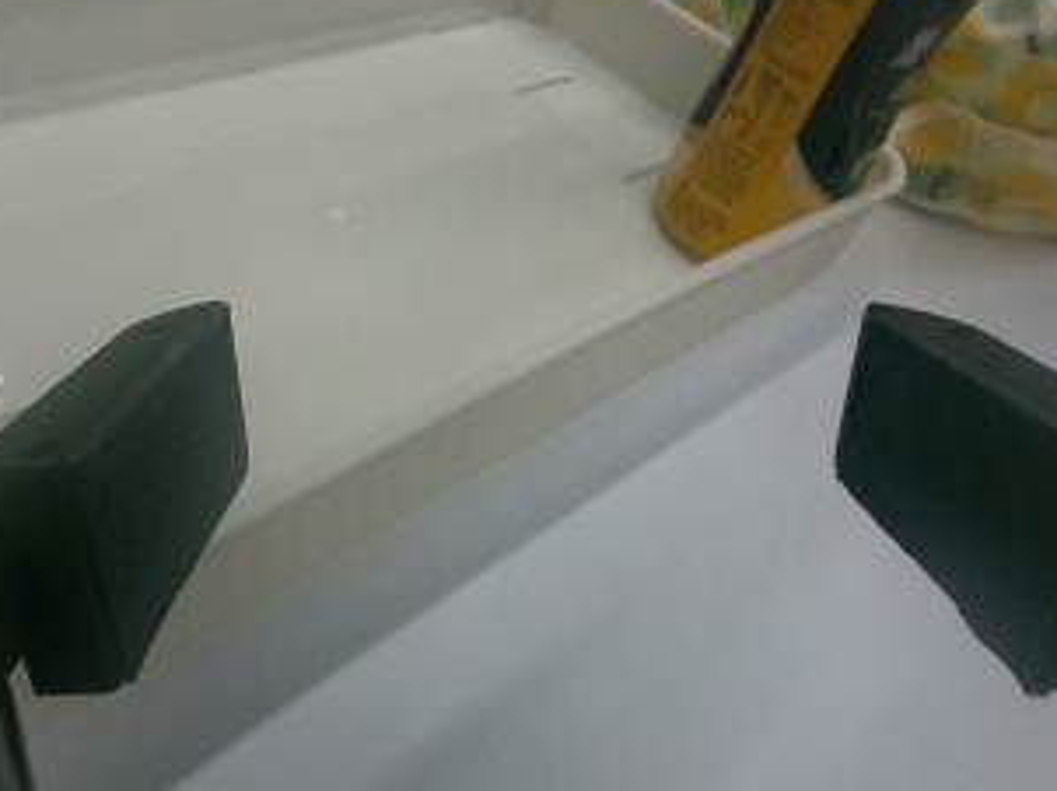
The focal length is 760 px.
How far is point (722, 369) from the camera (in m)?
0.222
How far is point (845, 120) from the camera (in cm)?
20.5
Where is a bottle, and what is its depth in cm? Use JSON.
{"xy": [775, 117], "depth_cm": 21.2}
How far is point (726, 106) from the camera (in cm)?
22.4
